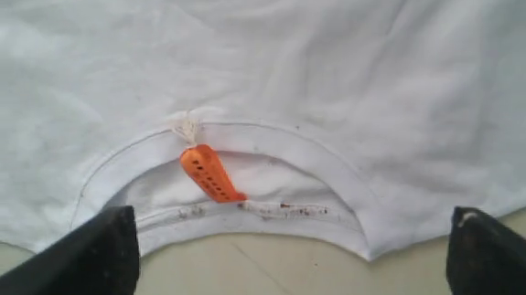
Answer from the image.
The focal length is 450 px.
left/right distance from the fingertips to the orange tag
Report lengths in centimeters. Round it.
left by 5 centimeters
Distance of the orange tag from the lens, in centimeters? Round it.
25 centimeters
